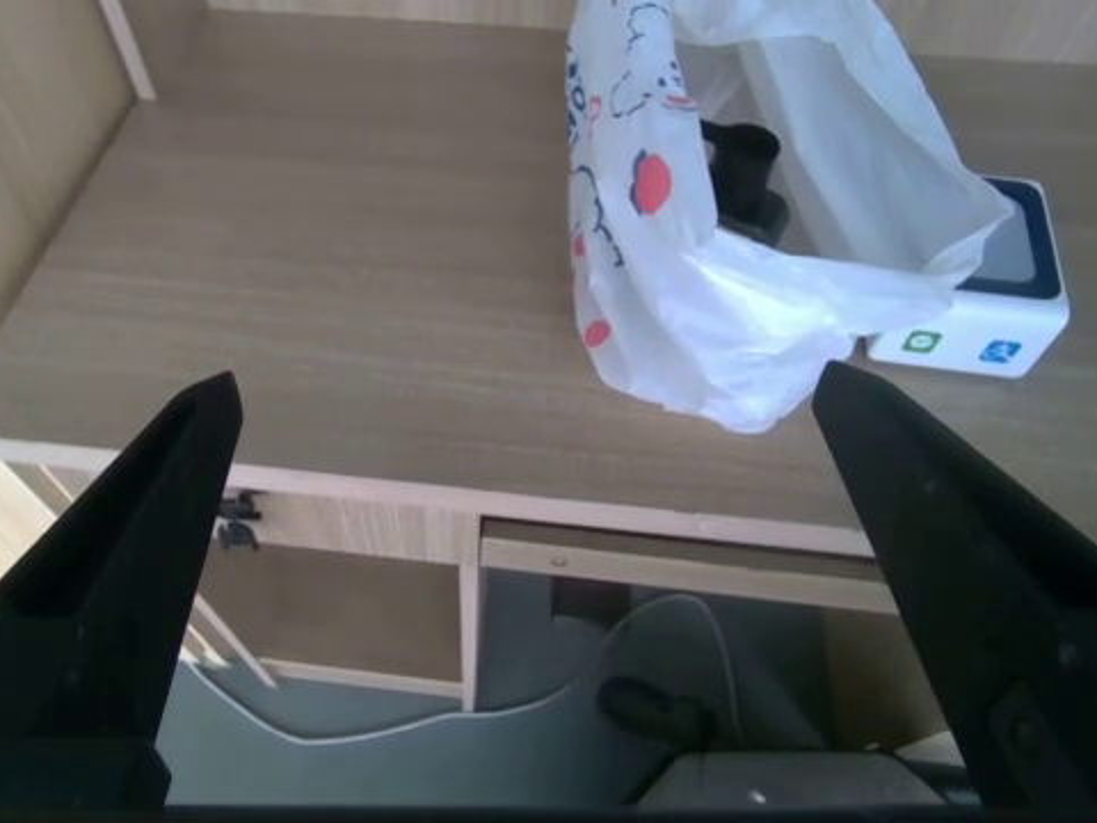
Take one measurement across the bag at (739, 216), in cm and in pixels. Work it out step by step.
Real span ≈ 22.4 cm
Edge pixels: (570, 216), (1006, 216)
Apparent span = 1006 - 570 = 436 px
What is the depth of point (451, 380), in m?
0.460
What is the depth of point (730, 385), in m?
0.354
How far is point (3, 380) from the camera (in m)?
0.459
